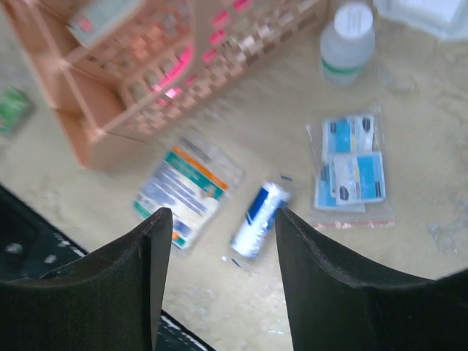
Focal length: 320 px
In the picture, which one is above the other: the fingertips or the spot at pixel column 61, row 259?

the fingertips

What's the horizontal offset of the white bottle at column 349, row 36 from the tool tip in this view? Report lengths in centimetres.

right: 9.6 centimetres

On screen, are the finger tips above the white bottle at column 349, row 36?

no

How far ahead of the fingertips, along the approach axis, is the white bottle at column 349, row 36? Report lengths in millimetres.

around 157 millimetres

